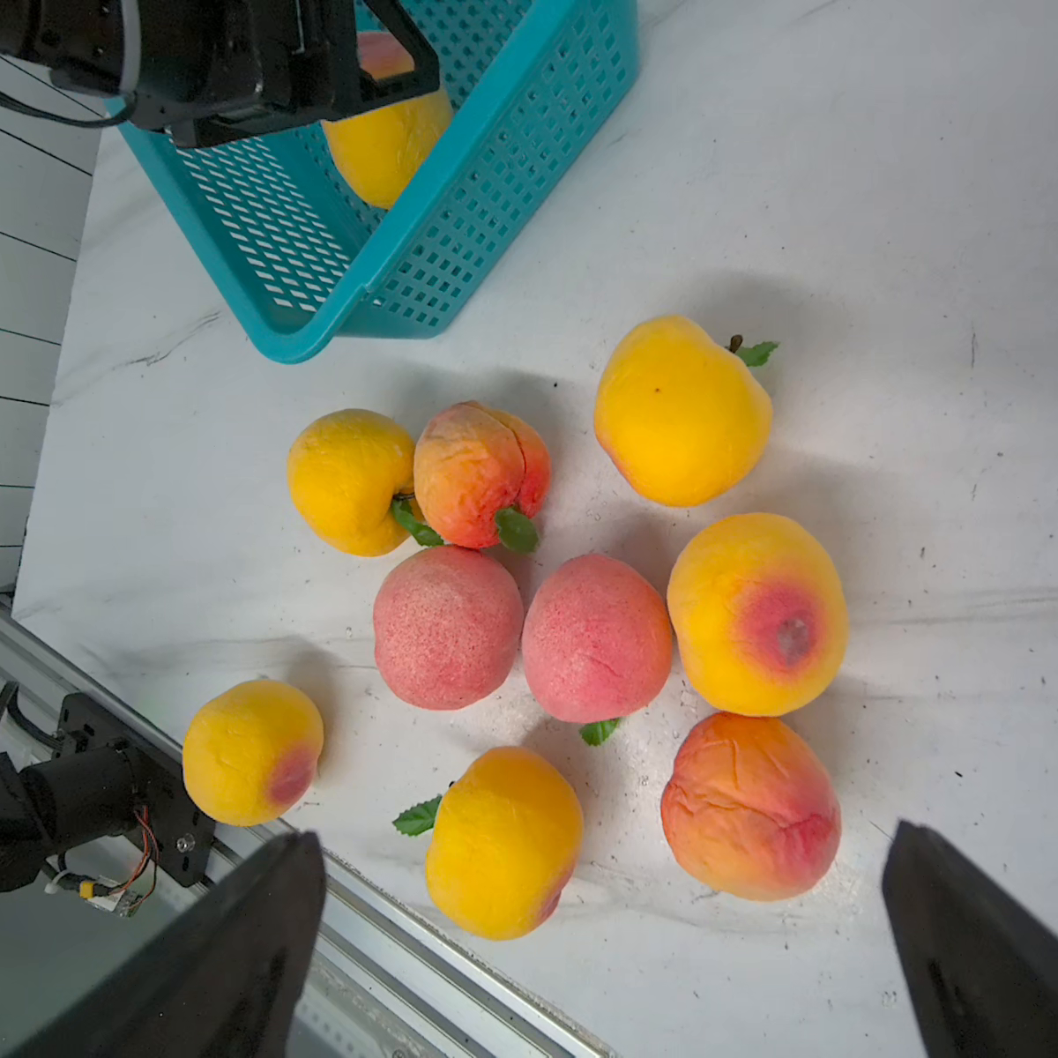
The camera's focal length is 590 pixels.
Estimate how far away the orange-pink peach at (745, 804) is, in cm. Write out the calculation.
Physical size: about 6.8 cm
Edge pixels: (668, 782), (841, 831)
Apparent size = sqrt((841 - 668)^2 + (831 - 782)^2) = 180 px
Depth = focal length * physical size / apparent size = 590 * 6.8 / 180 = 22.3 cm
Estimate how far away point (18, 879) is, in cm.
39.4
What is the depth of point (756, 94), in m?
0.30
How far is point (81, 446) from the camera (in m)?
0.53
